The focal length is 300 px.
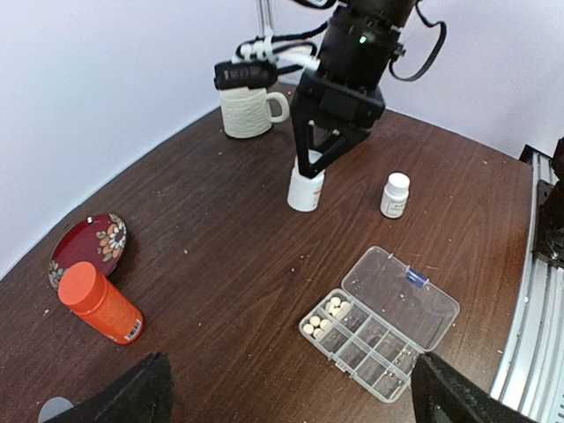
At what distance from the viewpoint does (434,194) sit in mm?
427

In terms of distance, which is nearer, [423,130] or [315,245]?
[315,245]

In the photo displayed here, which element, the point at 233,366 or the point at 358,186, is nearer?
the point at 233,366

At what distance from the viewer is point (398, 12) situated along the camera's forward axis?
0.544 feet

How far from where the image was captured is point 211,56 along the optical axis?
2.069 feet

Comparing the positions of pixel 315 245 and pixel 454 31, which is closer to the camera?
pixel 315 245

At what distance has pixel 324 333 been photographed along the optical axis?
29.7 cm

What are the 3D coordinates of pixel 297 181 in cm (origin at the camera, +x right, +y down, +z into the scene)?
(0.7, -3.7, 28.5)

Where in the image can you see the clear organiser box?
(379,322)

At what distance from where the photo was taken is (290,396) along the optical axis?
0.26 m

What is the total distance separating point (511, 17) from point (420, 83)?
0.26 meters

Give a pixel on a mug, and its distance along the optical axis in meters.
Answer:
[248, 109], 0.524 meters

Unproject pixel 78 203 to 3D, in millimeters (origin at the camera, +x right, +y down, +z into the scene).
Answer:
(-436, -36, 506)

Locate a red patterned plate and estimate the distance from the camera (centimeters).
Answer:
(89, 248), 40.0 centimeters

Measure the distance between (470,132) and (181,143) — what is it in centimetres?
64.1

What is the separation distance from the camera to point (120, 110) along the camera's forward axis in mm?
511

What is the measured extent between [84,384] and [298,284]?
302mm

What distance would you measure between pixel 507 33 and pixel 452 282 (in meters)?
0.49

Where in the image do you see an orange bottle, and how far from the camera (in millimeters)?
(100, 302), 247 millimeters

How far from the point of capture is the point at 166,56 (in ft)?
1.77

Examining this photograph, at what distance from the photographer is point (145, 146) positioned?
0.59 m

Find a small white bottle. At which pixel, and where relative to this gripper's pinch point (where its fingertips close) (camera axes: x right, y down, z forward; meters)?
[306,187], offset (0.014, -0.085, 0.191)
